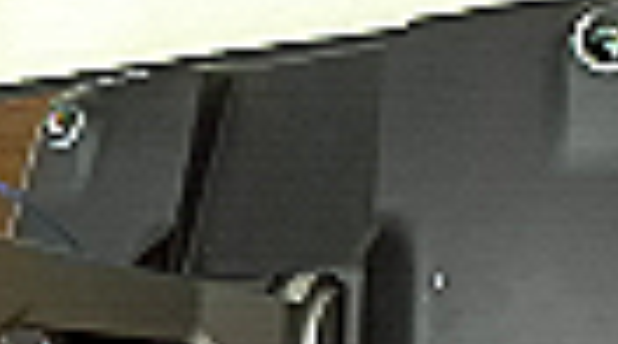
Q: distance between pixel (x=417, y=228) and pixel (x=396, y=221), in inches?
0.7in
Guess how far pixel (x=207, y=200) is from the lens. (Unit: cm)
61.0cm
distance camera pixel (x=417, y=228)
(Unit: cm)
47.5cm
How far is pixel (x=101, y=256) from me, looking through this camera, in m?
0.597m
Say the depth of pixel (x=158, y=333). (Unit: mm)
306mm
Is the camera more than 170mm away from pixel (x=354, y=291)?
yes
